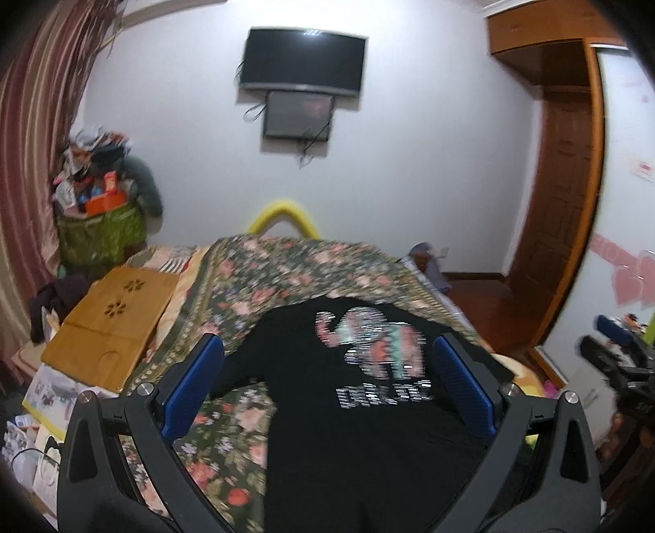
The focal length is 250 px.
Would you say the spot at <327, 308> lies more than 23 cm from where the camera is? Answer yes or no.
Yes.
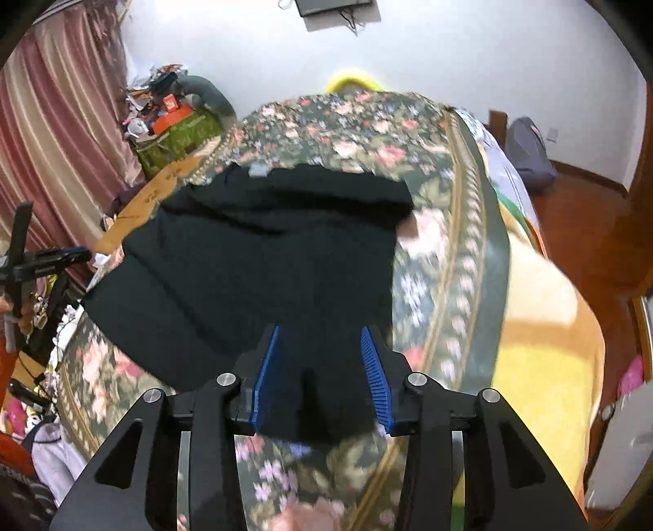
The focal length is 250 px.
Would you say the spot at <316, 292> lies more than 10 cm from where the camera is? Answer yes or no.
Yes.
